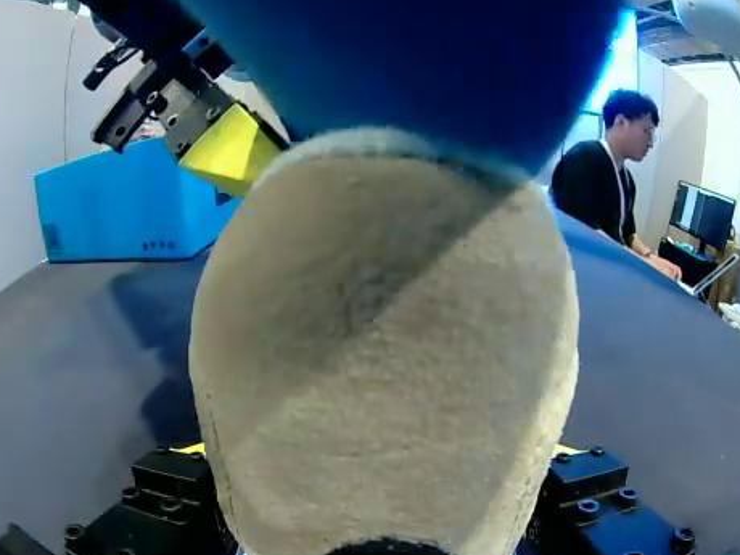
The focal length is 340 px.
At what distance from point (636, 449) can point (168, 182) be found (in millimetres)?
442

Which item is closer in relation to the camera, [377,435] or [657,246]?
[377,435]

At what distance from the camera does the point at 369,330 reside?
0.160 ft

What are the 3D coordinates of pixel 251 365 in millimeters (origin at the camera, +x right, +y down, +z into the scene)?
(-19, 14, 52)

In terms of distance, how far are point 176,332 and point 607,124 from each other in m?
1.519

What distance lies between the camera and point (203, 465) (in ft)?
0.218

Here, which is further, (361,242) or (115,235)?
(115,235)

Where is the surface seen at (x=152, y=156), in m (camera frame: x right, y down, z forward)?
(-0.232, -0.133, 0.293)

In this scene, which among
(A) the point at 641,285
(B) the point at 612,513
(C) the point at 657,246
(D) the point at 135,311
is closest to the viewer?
(B) the point at 612,513

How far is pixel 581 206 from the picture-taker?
1.048m

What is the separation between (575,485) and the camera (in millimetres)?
55

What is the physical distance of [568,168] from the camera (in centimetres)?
107.0

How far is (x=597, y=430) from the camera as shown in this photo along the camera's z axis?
135 mm

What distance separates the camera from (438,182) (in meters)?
0.049

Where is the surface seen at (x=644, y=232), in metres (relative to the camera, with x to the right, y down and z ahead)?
(1.975, -0.375, 1.863)

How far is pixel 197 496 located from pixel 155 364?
0.503 ft

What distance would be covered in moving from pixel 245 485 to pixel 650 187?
106.24 inches

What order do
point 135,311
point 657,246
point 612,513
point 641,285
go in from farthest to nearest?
1. point 657,246
2. point 641,285
3. point 135,311
4. point 612,513

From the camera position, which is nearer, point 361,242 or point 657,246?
point 361,242

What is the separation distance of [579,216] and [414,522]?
1.281 meters

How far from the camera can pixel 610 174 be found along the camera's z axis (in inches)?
39.87

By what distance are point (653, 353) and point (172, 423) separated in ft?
1.081

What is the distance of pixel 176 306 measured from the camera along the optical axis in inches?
9.69
